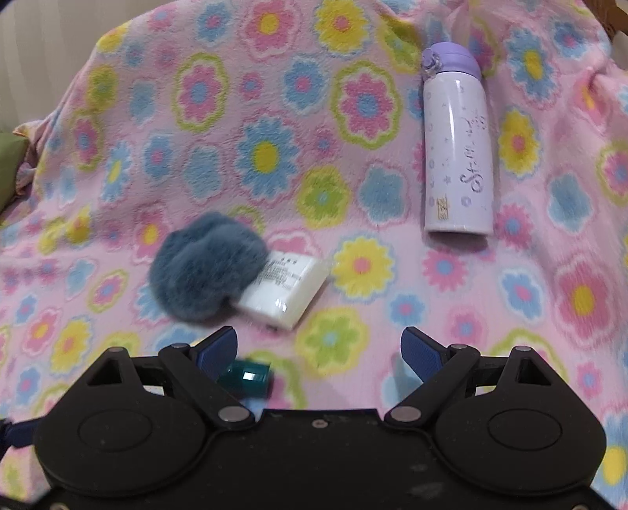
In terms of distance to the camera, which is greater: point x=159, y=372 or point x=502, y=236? point x=502, y=236
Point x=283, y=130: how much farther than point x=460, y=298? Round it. around 0.05 m
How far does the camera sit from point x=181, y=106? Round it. around 0.24 m
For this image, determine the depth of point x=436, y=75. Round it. around 0.22 m
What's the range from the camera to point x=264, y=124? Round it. around 0.25 m
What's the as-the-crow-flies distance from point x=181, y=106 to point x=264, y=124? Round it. around 0.09 m
